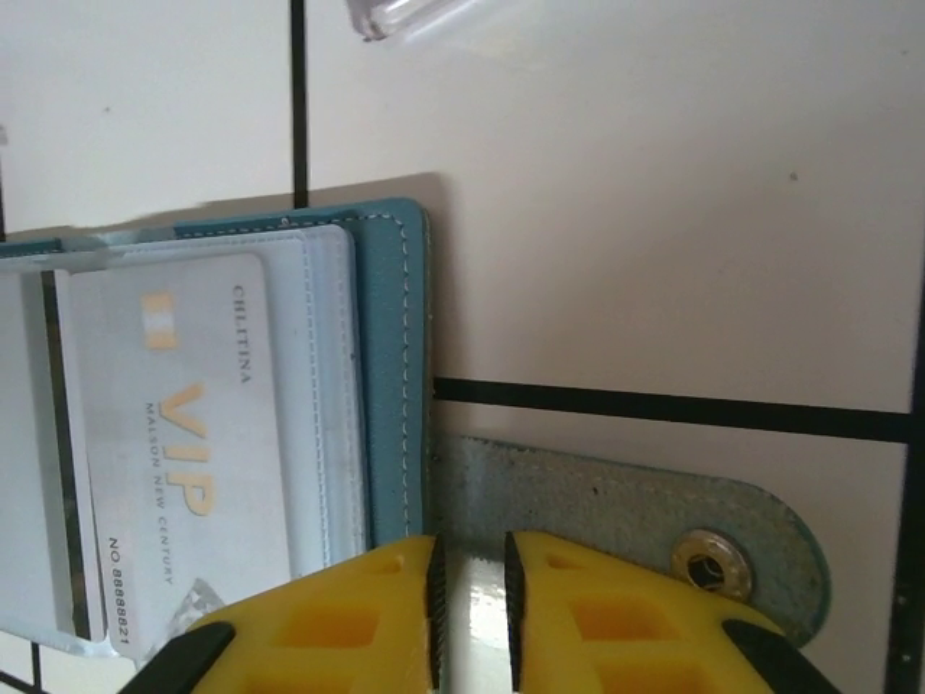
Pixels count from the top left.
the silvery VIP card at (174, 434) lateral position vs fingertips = 6 cm to the left
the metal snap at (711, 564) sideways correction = 4 cm to the right
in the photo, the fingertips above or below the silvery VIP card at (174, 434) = below
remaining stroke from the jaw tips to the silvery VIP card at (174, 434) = 3 cm
